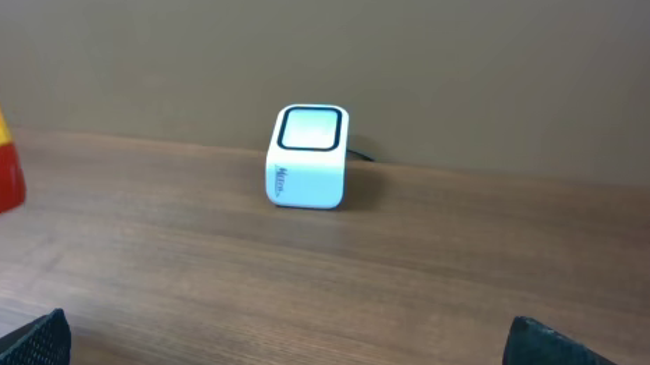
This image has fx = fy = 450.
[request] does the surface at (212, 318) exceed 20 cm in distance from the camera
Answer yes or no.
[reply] Yes.
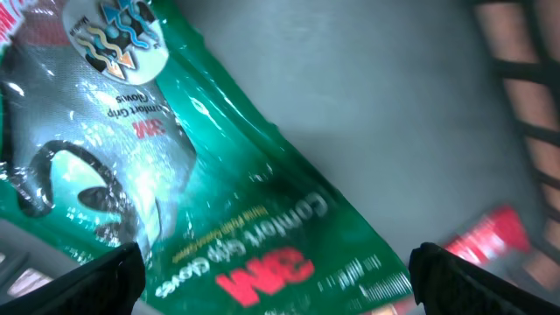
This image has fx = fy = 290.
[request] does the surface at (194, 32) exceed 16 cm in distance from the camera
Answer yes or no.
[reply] No.
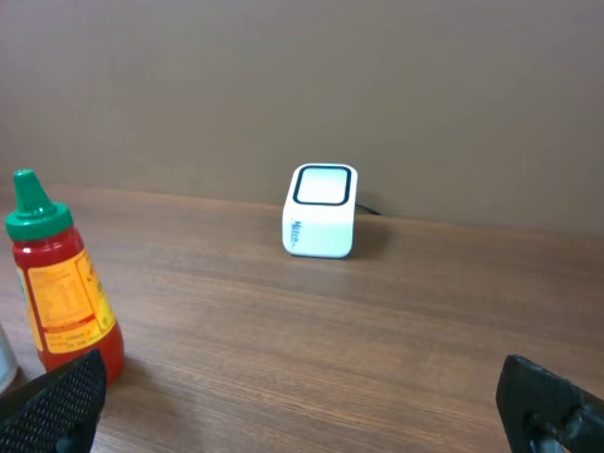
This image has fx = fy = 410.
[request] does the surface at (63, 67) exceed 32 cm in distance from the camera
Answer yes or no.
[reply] Yes.
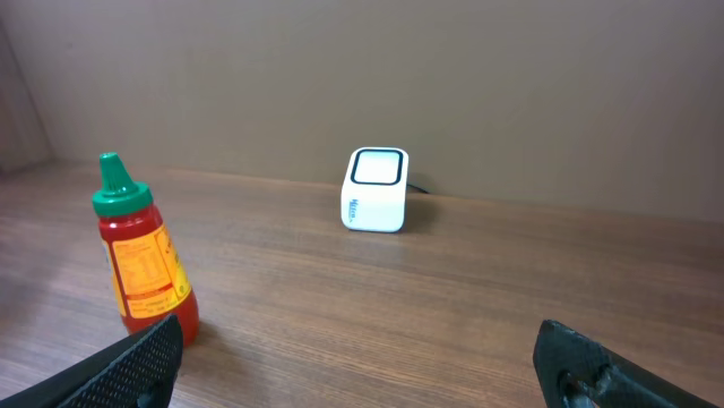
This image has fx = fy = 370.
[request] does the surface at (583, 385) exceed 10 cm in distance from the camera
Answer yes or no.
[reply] No.
